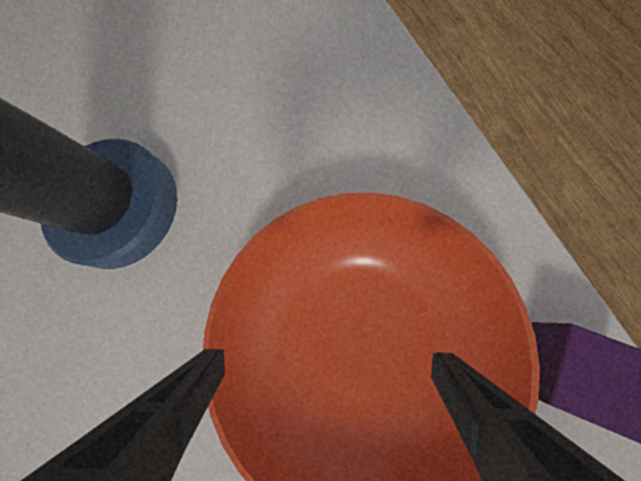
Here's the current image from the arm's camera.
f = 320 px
What's the z-distance of the cube at column 590, row 377 from the camera? Approximately 13.9 centimeters.
What's the z-distance of the bowl at column 361, row 342 from the camera? Approximately 18.6 centimeters.
What's the z-distance of the point at column 159, row 289 from the camera? Approximately 21.4 centimeters.
What's the z-distance of the point at column 70, row 26 from the camera? Approximately 28.0 centimeters.
